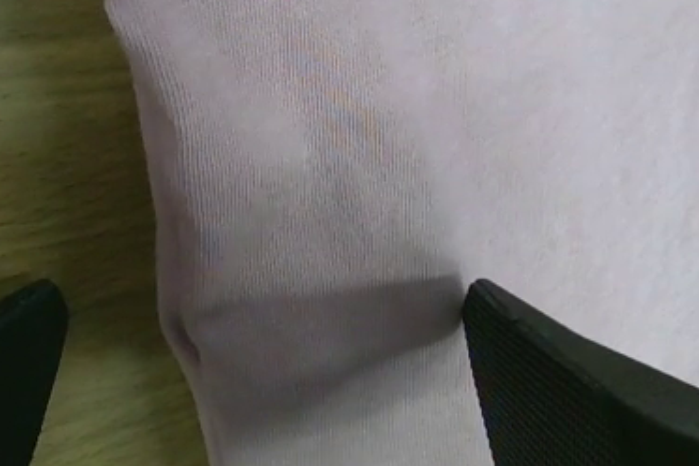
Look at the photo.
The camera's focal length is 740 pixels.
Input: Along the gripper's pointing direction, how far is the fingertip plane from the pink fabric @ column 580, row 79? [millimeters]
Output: About 47 millimeters.
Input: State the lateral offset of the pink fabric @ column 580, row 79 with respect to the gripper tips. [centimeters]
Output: 7 centimeters to the right.
